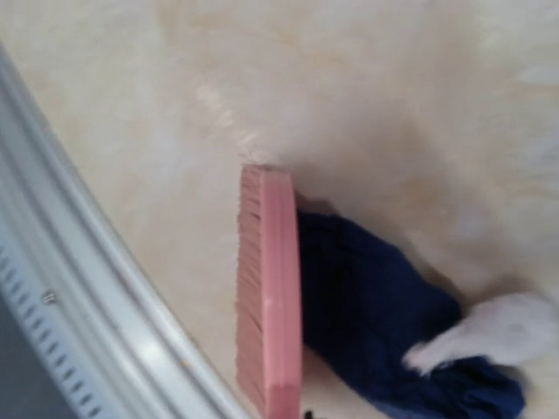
Need depth of the point at 519,142 from the camera. I need it in centimetres. No need to be exact. Return JSON.
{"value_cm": 16}
Can you tell if the point at 247,151 is more than 30 cm away from the camera? Return JSON.
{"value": false}
At what distance from the camera does the point at 29,236 appear, in centimetres? No need to be exact. Return JSON.
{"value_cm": 29}
Could you estimate how far the point at 154,354 is from the camera, in centimetres? No need to be exact. Return JSON.
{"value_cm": 25}
